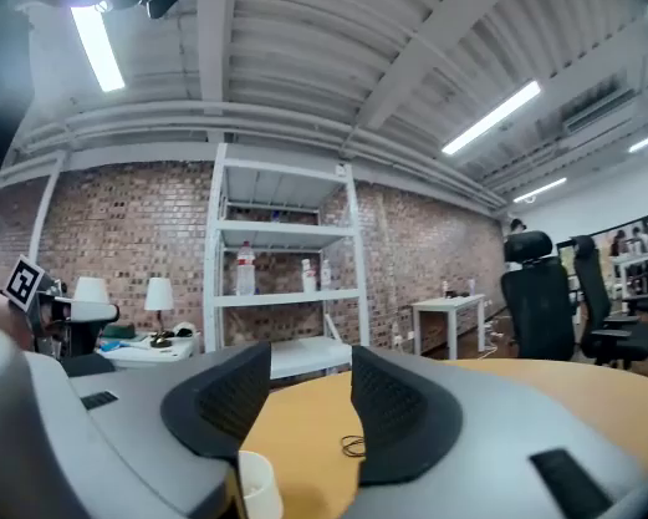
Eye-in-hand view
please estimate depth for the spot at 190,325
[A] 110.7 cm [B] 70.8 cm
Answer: [A]
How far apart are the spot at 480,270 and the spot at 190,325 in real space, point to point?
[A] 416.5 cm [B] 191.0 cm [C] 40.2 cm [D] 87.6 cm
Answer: [A]
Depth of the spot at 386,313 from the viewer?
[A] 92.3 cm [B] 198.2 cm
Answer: [B]
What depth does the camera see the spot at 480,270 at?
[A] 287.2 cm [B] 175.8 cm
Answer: [A]
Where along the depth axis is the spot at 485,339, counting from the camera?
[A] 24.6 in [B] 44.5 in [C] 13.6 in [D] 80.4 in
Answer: [D]
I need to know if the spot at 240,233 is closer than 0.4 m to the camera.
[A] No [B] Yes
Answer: [A]
